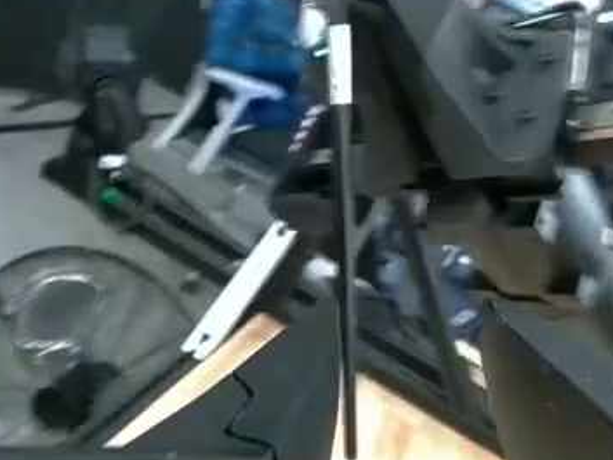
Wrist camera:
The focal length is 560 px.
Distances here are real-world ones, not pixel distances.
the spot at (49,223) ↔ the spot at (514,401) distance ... 2231 mm
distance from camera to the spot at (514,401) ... 92 mm
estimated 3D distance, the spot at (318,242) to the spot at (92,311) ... 669 mm
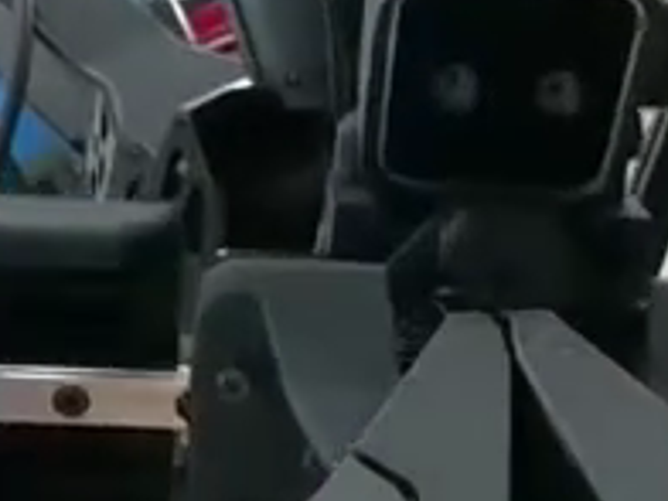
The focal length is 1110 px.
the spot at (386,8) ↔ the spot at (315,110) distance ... 82 mm
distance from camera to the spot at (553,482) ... 83 mm
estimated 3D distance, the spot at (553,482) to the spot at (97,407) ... 116 mm
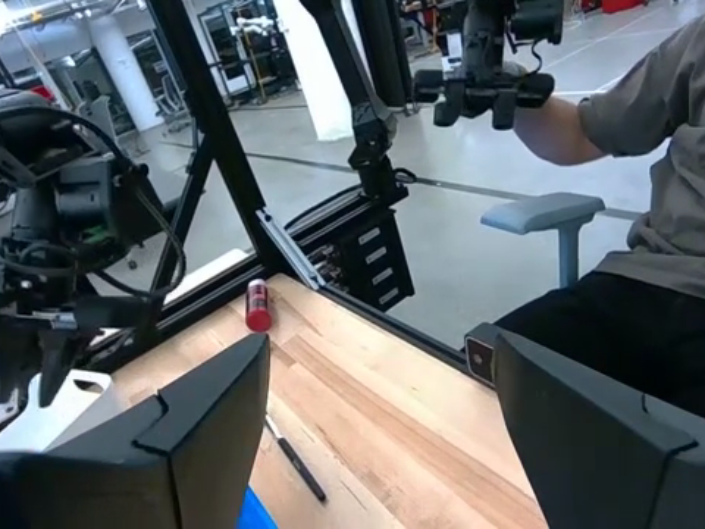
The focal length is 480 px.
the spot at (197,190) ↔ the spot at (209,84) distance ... 143 mm
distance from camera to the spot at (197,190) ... 665 mm
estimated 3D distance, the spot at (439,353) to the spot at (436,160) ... 3097 mm
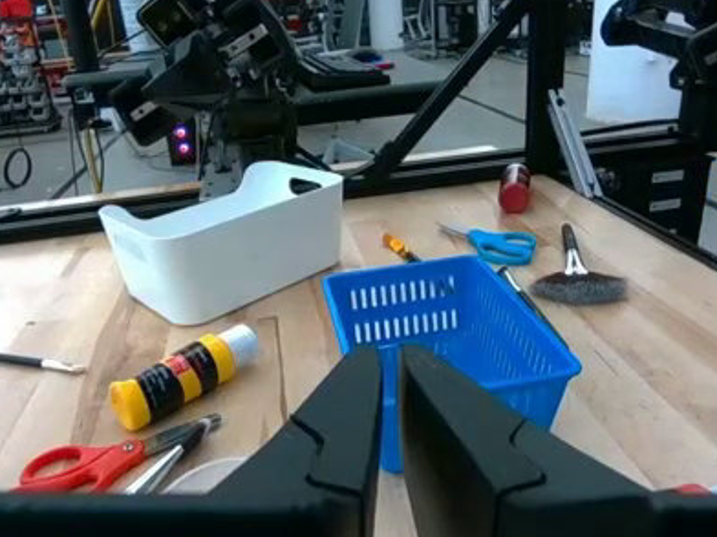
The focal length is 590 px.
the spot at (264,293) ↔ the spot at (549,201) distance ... 355 mm
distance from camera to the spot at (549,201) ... 681 mm
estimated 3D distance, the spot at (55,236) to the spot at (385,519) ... 590 mm
